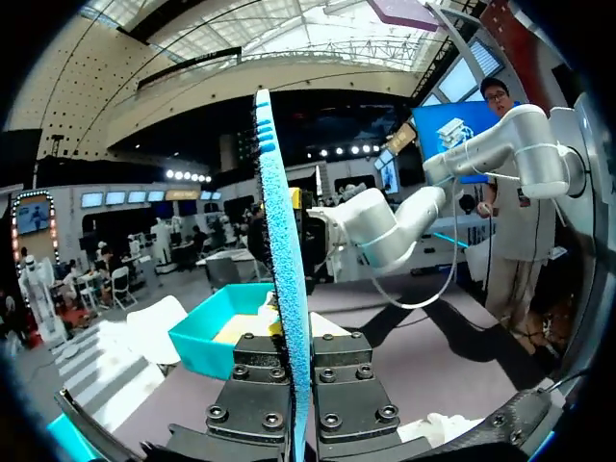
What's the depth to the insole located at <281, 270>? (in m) 0.061m
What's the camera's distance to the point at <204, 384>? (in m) 0.379m
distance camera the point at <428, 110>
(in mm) 1128mm
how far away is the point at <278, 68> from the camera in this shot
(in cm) 405.9cm
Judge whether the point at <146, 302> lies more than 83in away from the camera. yes
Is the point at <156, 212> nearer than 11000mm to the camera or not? yes
